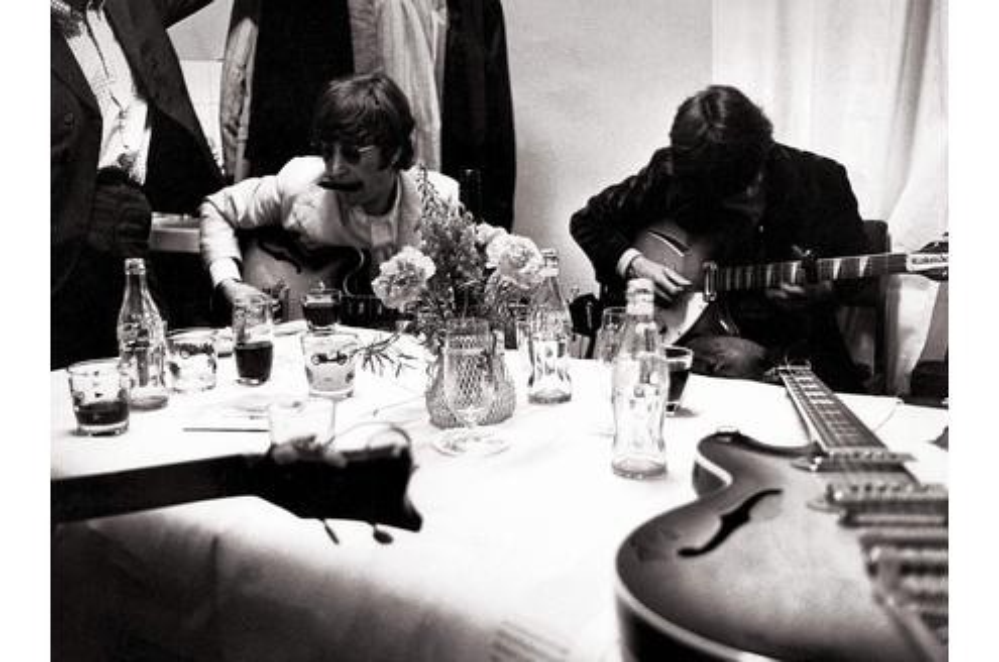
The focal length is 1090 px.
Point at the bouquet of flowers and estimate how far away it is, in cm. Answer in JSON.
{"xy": [457, 269], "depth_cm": 121.0}
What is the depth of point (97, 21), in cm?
159.3
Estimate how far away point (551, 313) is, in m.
1.310
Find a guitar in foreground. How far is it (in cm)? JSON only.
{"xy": [257, 477], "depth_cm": 104.2}
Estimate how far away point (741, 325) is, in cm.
160.3
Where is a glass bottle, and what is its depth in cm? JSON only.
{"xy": [640, 388], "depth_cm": 109.9}
